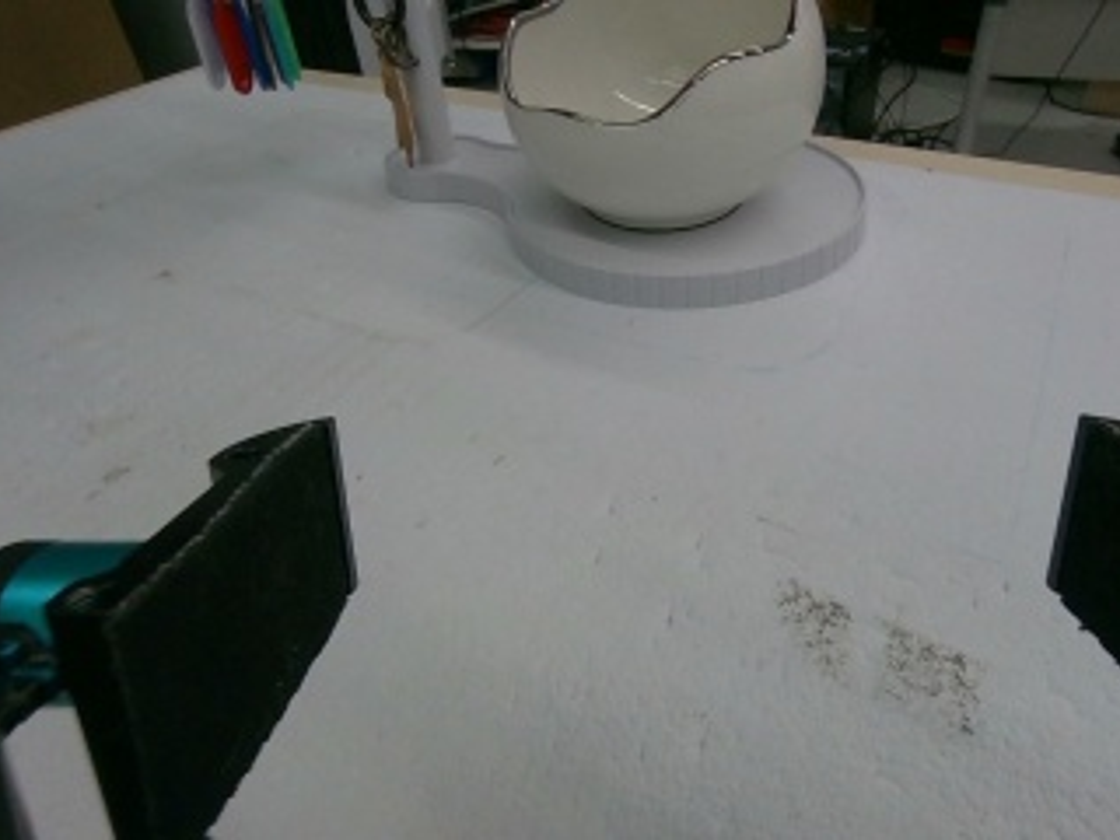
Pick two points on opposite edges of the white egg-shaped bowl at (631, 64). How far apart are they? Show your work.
True span ≈ 12.2 cm
Edge pixels: (509, 115), (817, 115)
Span in pixels = 817 - 509 = 308 px
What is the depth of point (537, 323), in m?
0.30
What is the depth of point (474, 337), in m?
0.30
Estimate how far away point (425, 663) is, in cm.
18.7
